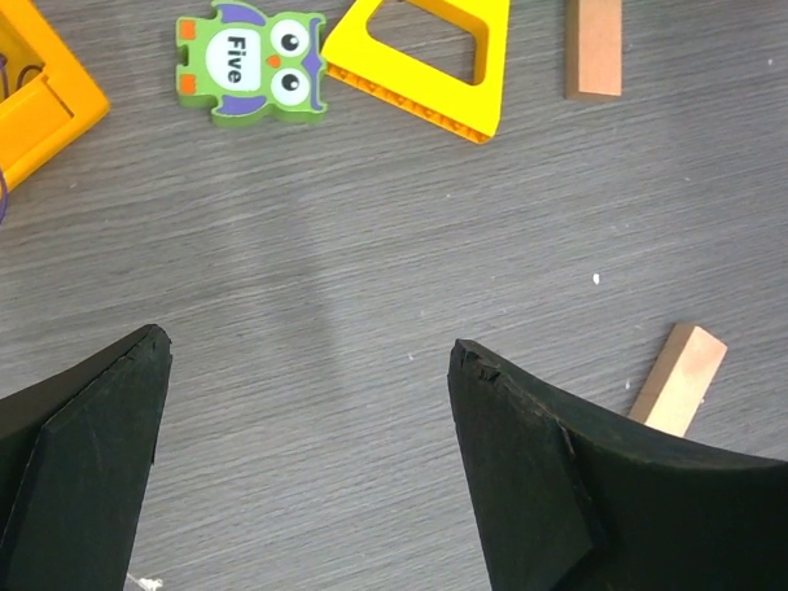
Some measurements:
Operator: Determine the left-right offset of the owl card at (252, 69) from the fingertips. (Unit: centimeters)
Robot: 2.7 cm to the left.
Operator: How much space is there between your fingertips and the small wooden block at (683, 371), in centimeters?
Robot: I'd put it at 25.2 cm.
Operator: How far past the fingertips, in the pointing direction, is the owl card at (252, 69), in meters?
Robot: About 0.158 m, forward only.
